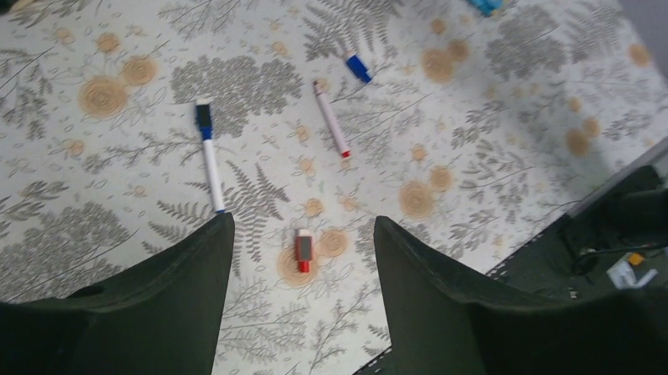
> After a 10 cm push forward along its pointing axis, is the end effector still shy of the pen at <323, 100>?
yep
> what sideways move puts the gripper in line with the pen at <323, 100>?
right: 1.4 cm
